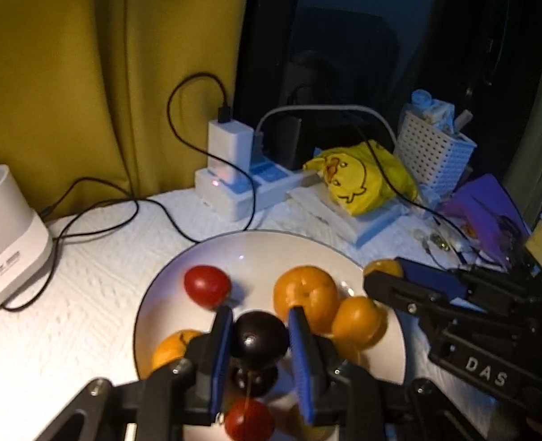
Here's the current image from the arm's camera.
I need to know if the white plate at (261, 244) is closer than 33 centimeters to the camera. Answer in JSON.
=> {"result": true}
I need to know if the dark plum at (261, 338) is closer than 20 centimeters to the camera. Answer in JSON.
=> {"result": true}
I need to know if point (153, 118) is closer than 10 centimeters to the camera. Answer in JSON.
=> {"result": false}
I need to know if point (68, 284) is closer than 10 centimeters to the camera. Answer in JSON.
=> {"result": false}
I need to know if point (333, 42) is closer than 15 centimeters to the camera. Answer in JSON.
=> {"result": false}
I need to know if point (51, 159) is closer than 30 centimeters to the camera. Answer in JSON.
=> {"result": true}
